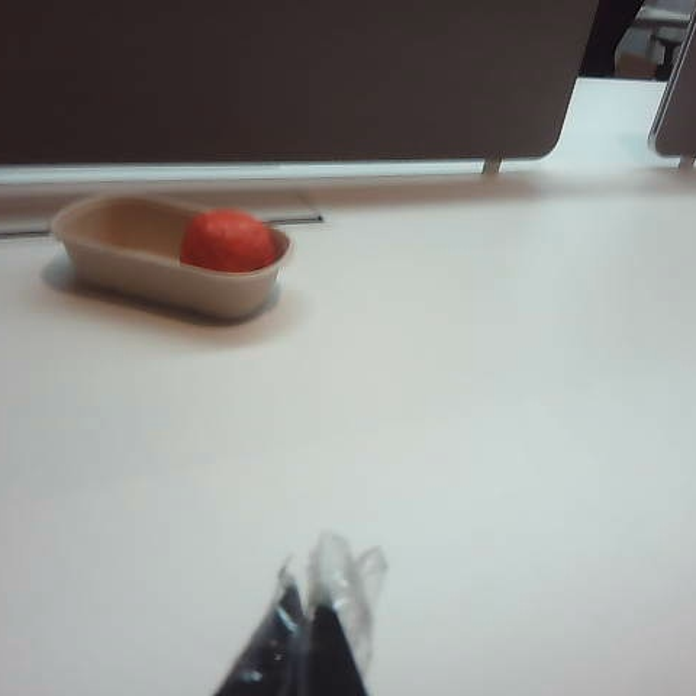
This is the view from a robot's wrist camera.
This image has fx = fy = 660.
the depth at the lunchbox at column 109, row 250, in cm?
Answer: 49.1 centimeters
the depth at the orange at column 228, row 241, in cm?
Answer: 49.6 centimeters
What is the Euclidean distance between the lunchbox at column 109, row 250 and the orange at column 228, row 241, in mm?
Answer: 88 millimeters
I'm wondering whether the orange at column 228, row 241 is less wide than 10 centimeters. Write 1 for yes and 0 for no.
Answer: 1
